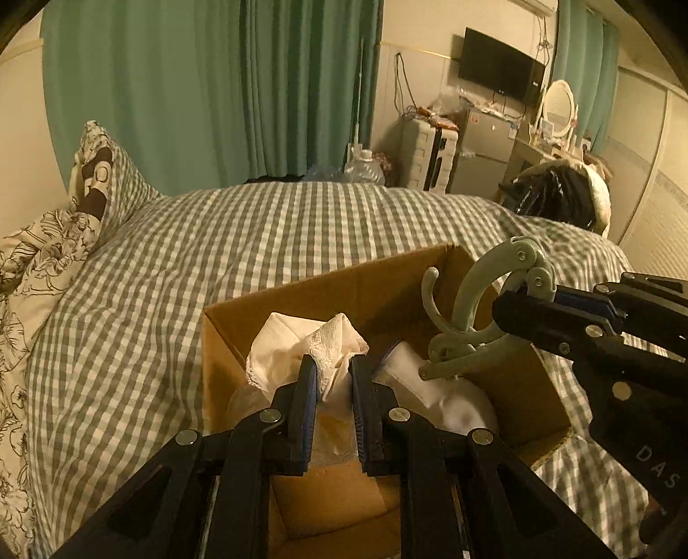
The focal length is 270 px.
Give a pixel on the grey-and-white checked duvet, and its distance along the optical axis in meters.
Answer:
(254, 238), 0.362 meters

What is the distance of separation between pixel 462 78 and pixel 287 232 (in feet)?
6.554

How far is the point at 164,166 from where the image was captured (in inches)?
32.77

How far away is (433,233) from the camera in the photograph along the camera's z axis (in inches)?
15.48

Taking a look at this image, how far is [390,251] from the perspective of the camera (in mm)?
356

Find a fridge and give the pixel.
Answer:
(482, 153)

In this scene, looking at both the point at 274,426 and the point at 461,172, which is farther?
the point at 461,172

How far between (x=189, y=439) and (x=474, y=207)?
53.0 centimetres

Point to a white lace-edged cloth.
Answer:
(316, 345)

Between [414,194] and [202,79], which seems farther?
[202,79]

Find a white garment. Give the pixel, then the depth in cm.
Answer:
(450,398), 19.4 cm

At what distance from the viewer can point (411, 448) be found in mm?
62

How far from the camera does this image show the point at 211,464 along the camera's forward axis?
2.24 inches

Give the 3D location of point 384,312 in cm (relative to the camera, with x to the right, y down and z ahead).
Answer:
(3.9, 3.2, 25.9)

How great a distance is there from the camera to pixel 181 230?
0.374 metres

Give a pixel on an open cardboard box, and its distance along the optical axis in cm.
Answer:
(325, 282), 20.6 cm

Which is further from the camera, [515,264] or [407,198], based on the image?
[407,198]

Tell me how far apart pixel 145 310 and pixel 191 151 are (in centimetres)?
106.4

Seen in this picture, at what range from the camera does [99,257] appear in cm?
27.3

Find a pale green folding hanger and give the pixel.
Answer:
(468, 295)

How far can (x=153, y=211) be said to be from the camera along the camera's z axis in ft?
1.379

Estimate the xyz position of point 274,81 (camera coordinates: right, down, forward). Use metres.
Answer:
(-0.474, -1.430, 1.548)

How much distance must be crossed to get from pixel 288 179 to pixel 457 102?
4.673 ft
